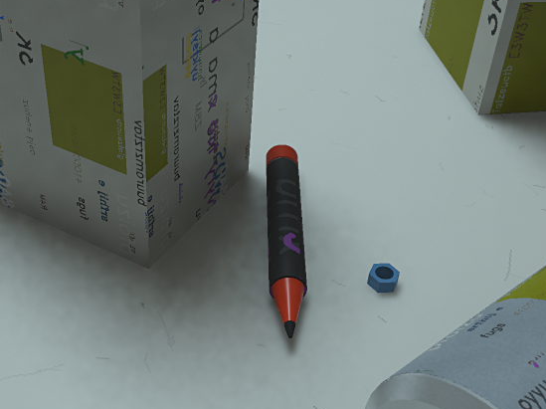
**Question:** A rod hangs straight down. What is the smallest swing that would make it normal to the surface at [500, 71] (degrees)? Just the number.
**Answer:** 90

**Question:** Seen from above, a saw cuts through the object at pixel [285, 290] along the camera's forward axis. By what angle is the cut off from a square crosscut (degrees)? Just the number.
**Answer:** 89

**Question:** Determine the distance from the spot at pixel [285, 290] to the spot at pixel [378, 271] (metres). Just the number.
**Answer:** 0.04

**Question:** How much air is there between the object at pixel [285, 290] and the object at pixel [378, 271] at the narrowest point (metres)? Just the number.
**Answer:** 0.02

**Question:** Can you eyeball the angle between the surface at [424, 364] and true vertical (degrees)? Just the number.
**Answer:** 45

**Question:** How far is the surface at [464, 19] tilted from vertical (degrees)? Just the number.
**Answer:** 0

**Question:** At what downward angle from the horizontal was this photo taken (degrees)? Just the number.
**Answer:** 39

